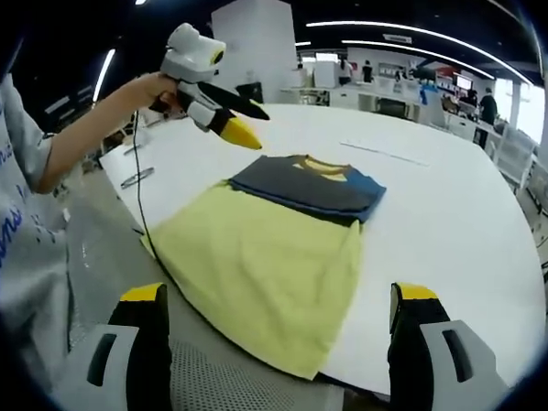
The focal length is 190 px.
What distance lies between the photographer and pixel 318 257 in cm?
26.1

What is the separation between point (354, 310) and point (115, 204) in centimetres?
64.9

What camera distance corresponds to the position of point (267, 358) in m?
0.160

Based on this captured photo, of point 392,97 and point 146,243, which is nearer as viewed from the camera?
point 146,243

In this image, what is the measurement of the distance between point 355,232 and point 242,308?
7.55 inches

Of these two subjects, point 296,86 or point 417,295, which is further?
point 296,86

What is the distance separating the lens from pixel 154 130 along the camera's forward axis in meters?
1.317

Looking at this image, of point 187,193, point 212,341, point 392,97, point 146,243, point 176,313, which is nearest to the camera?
point 212,341

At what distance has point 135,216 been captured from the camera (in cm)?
39.3

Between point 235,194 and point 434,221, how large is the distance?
0.416 metres

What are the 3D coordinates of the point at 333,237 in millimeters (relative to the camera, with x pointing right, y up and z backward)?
(90, -50, -285)

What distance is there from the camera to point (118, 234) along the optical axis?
34.4cm

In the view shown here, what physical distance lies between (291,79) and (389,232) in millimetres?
2714

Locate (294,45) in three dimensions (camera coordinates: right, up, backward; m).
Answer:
(0.352, 2.876, -2.586)

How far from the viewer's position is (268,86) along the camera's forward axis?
2.616 m

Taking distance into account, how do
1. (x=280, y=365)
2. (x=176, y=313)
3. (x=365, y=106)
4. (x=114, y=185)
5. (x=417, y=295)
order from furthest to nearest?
(x=365, y=106) → (x=114, y=185) → (x=176, y=313) → (x=280, y=365) → (x=417, y=295)

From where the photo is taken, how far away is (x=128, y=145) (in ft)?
3.592

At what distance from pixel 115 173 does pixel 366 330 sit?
3.352 ft

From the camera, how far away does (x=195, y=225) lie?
1.126 ft

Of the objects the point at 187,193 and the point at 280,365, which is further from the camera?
the point at 187,193

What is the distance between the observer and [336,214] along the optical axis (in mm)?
311

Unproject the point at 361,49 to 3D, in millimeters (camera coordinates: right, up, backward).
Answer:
(2877, 5168, -4378)

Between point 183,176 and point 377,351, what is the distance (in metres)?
0.585
